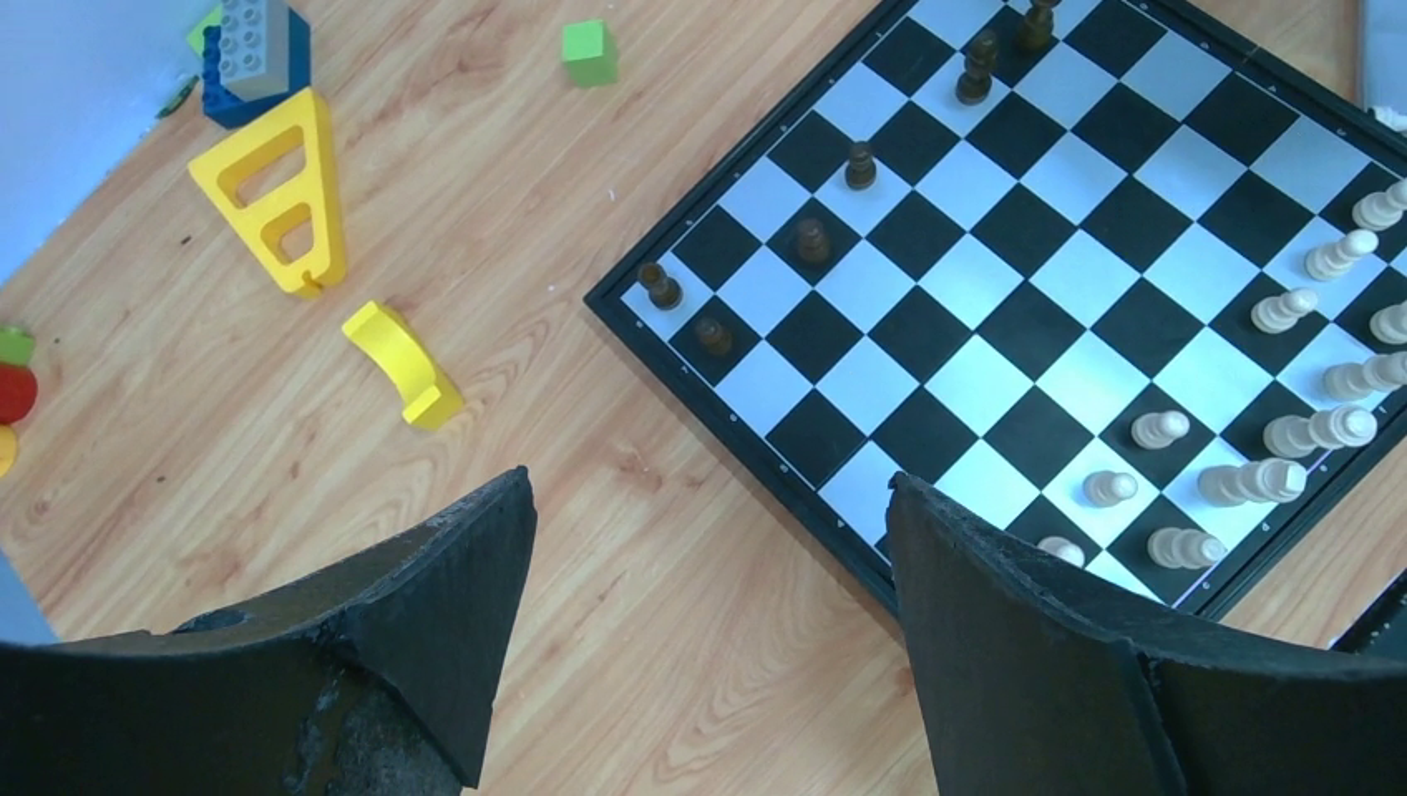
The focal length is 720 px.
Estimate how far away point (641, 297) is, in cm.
37.7
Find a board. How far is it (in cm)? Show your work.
Pixel: (1072, 232)
Edge pixels: (828, 59), (1302, 532)
Apparent size = √((1302 − 828)² + (532 − 59)²) = 670 px
Actual size ≈ 31.4 cm
Distance from the camera = focal length × actual size ÷ apparent size = 720 × 31.4 ÷ 670 = 33.7 cm
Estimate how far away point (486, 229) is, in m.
0.42
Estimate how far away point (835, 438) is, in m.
0.34
